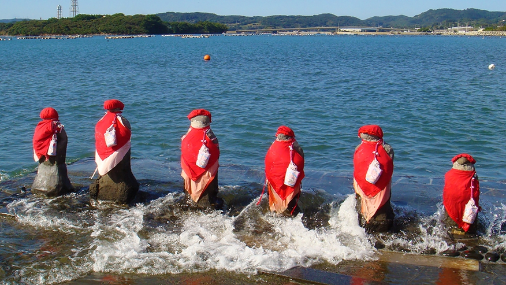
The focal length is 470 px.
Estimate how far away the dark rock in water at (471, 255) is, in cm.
654.7
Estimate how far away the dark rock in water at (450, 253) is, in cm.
662.9
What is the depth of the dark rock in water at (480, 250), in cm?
671.1
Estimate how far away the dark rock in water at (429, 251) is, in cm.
670.3
